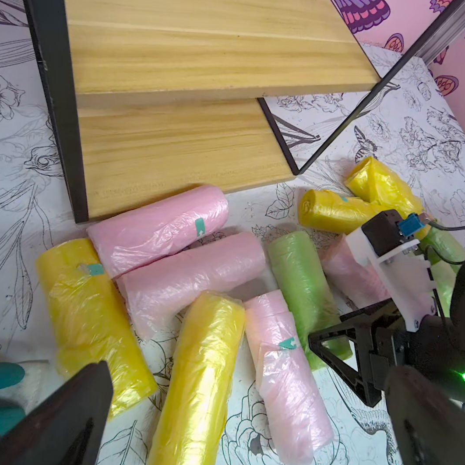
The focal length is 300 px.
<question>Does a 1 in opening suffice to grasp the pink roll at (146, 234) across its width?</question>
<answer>No.</answer>
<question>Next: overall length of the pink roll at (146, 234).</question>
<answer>Measured end to end, the pink roll at (146, 234) is approximately 5.4 in.</answer>
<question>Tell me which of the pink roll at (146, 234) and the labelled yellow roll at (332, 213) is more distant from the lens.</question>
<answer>Of the two, the pink roll at (146, 234) and the labelled yellow roll at (332, 213), the farther is the labelled yellow roll.</answer>
